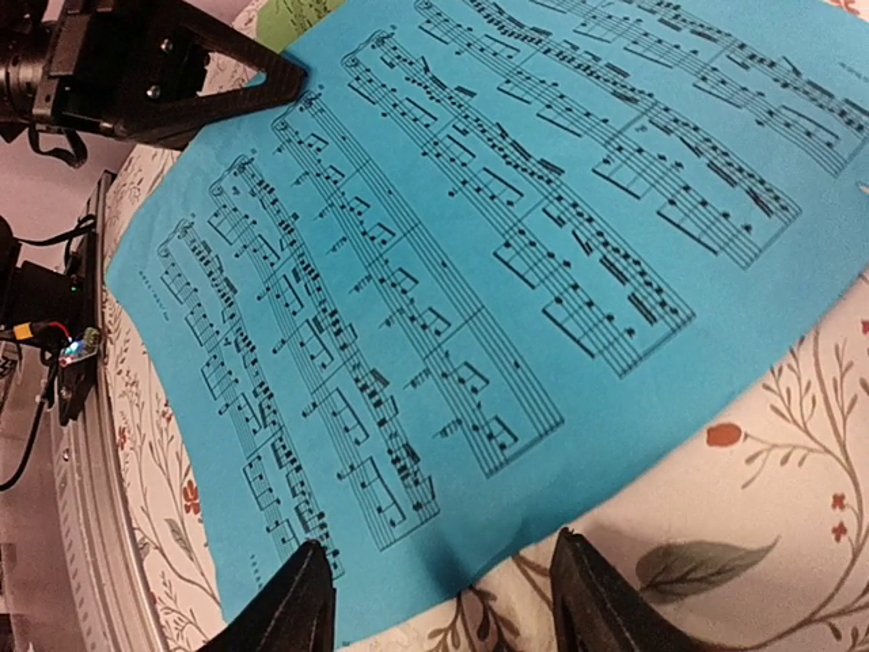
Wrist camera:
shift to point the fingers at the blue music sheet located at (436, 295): left by 0 centimetres and up by 4 centimetres
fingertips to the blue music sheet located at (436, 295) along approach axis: 6 centimetres
